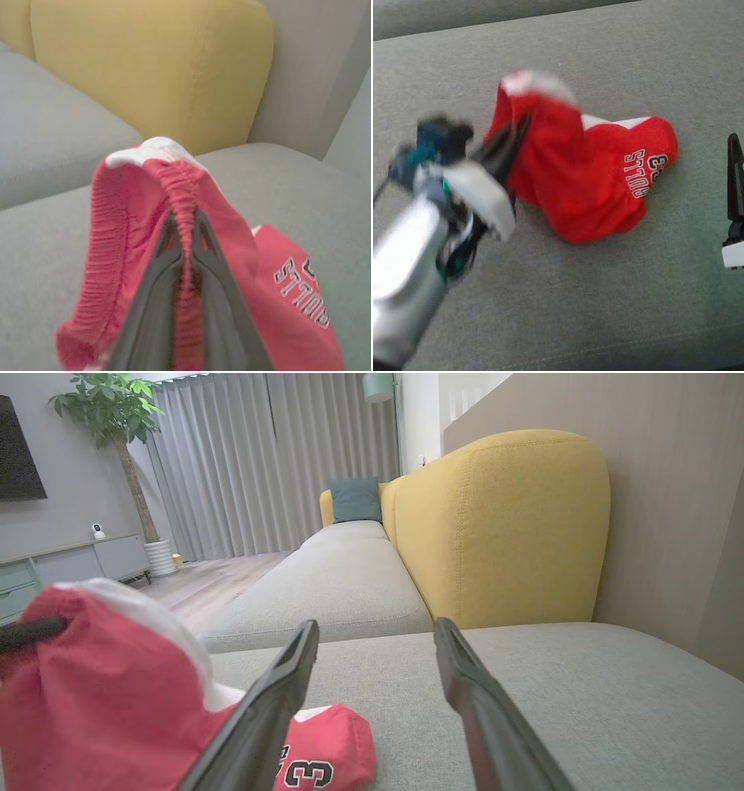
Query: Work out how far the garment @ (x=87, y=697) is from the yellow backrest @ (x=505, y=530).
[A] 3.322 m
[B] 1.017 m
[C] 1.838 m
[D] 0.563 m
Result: D
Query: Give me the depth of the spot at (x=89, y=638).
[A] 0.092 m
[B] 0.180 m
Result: B
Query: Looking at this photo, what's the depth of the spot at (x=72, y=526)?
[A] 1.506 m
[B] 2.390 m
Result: B
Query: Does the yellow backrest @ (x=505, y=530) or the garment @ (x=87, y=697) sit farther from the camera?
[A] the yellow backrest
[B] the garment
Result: A
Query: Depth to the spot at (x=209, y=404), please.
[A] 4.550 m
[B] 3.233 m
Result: B
